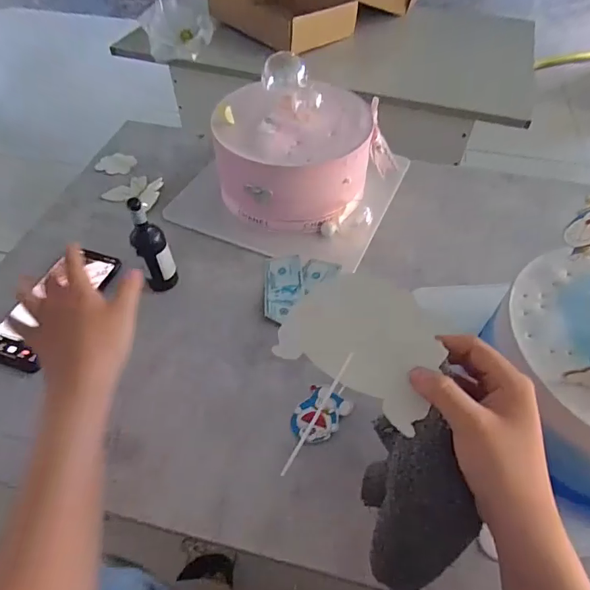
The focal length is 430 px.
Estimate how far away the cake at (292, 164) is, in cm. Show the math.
Edges: (212, 139), (373, 139)
True size ≈ 20.5 cm
Size in pixels = 373 - 212 = 161 px
Depth = focal length · true size / size in pixels = 430 · 20.5 / 161 = 54.8 cm
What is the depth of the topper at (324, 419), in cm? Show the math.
Edges: (329, 385), (293, 435)
True size ≈ 5.7 cm
Size in pixels = √((329 - 293)² + (435 - 385)²) = 62 px
Depth = focal length · true size / size in pixels = 430 · 5.7 / 62 = 39.5 cm
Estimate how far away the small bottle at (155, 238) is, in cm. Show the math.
Edges: (129, 198), (170, 289)
True size ≈ 10.5 cm
Size in pixels = √((170 - 129)² + (289 - 198)²) = 100 px
Depth = focal length · true size / size in pixels = 430 · 10.5 / 100 = 45.1 cm
